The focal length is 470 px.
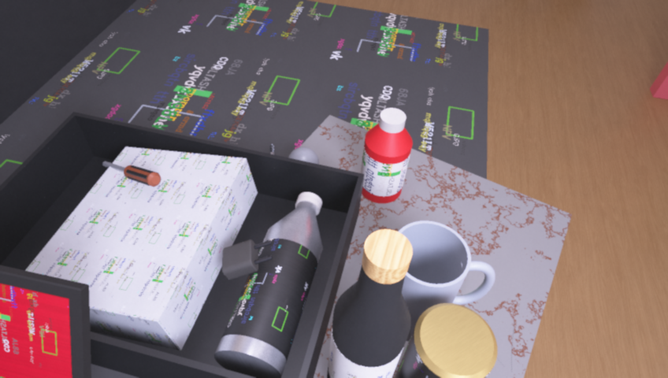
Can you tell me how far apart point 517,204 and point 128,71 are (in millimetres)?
649

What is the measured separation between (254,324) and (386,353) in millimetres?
138

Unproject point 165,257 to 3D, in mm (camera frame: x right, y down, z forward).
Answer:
(-163, 66, 451)

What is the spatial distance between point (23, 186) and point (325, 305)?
0.379 m

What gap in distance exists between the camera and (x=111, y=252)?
1.517 feet

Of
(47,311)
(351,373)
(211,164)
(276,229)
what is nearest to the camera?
(47,311)

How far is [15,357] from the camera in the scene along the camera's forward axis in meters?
0.328

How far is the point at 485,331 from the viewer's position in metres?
0.373

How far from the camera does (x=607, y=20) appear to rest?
224.1 cm

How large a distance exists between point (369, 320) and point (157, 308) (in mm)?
201

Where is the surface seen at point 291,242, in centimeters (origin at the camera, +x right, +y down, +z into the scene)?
(-4.4, 5.6, 48.6)

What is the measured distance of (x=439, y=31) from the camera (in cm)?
92.0

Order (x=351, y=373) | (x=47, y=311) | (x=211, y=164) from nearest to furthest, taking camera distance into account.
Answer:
(x=47, y=311) < (x=351, y=373) < (x=211, y=164)

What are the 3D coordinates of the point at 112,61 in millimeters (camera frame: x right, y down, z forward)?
(-380, -218, 799)

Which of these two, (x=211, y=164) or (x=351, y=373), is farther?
(x=211, y=164)

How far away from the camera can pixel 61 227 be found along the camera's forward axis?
0.493 meters

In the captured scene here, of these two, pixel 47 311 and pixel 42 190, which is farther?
pixel 42 190

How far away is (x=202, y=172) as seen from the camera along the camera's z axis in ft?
1.741

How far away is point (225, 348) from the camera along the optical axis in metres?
0.414

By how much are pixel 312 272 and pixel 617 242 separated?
1.208 meters

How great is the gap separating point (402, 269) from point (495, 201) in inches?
15.32

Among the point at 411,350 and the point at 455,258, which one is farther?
the point at 455,258

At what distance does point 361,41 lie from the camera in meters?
0.881
